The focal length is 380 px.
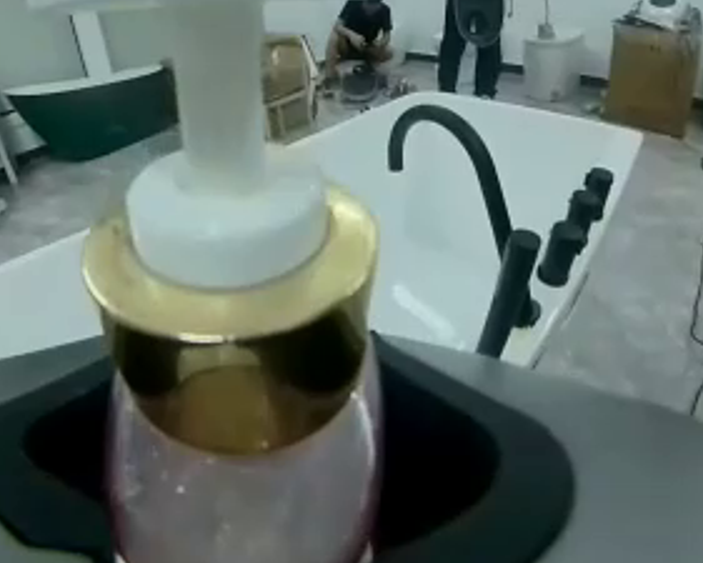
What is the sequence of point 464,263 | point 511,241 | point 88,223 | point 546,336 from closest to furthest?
point 511,241 < point 546,336 < point 464,263 < point 88,223

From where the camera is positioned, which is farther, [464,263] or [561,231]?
[464,263]

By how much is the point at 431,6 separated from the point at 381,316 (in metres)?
3.838

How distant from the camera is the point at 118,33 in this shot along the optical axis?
8.335 ft

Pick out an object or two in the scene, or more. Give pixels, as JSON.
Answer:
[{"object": "pink pump bottle", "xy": [231, 476]}]

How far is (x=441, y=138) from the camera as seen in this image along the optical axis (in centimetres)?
124.9

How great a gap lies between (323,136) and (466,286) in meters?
0.636

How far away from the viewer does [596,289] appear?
4.260ft

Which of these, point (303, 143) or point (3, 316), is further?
point (303, 143)

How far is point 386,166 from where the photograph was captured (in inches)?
48.64

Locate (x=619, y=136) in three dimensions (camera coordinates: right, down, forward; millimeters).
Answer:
(744, -331, 910)

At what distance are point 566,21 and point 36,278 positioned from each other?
3981 millimetres

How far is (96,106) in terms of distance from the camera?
214.6 centimetres

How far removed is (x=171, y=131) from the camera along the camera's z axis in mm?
2745

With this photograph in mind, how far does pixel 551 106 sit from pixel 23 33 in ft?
14.844

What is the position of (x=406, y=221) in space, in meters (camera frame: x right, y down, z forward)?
(0.200, -0.208, 1.375)

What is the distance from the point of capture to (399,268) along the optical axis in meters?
1.282

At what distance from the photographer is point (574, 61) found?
8.573 feet
